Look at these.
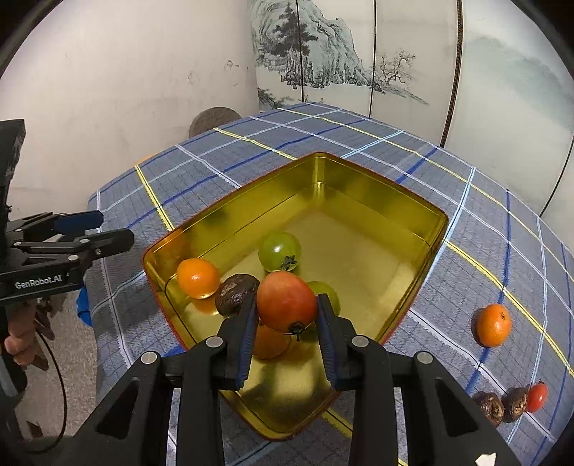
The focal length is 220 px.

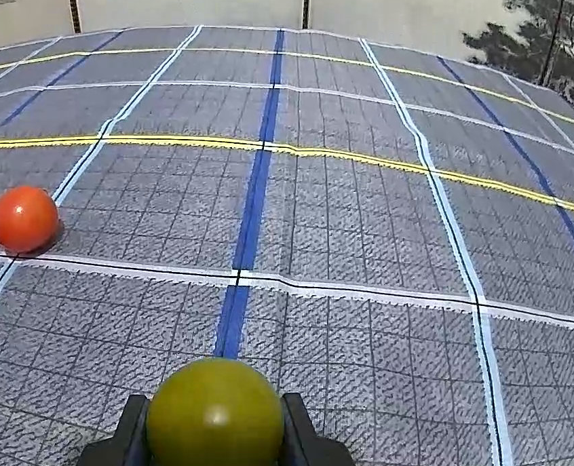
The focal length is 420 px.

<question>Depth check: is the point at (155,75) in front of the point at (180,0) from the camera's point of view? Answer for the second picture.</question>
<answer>yes</answer>
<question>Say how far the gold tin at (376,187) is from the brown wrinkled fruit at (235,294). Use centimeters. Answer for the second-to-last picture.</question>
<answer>18.5 centimeters</answer>
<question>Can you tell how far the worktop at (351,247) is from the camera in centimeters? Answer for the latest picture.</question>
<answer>18.7 centimeters</answer>
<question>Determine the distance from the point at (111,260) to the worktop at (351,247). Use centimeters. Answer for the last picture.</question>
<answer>10.6 centimeters</answer>
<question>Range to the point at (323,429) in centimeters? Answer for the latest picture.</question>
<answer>12.0 centimeters</answer>
